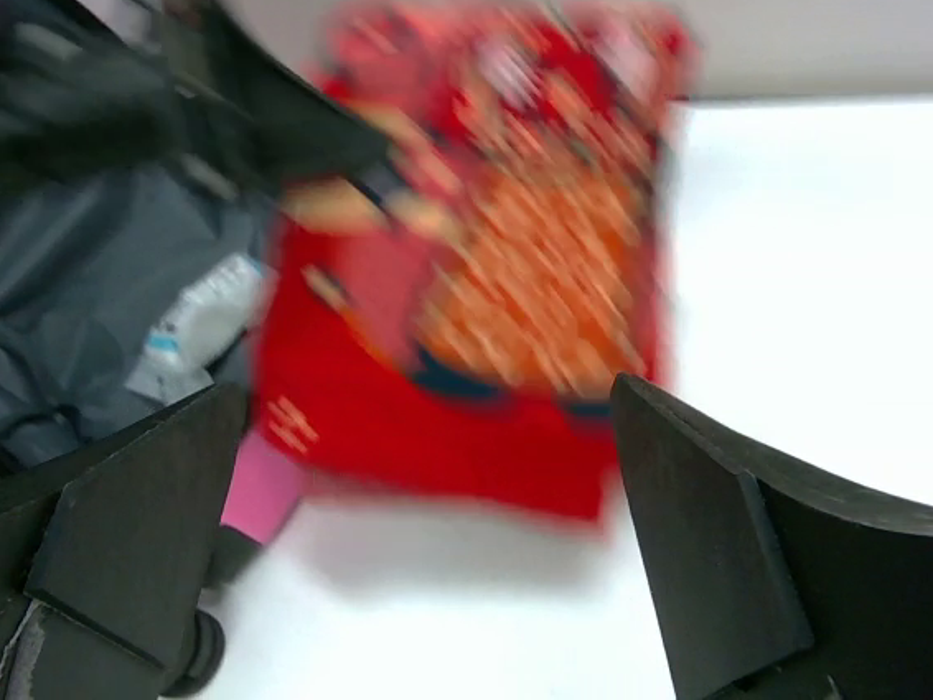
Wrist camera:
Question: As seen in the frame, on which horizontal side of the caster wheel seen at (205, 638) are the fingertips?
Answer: Right

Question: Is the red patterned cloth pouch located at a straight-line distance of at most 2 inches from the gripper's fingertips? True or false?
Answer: False

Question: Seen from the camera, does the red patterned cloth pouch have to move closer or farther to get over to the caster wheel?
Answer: Farther

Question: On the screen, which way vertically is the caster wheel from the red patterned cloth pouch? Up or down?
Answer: Down

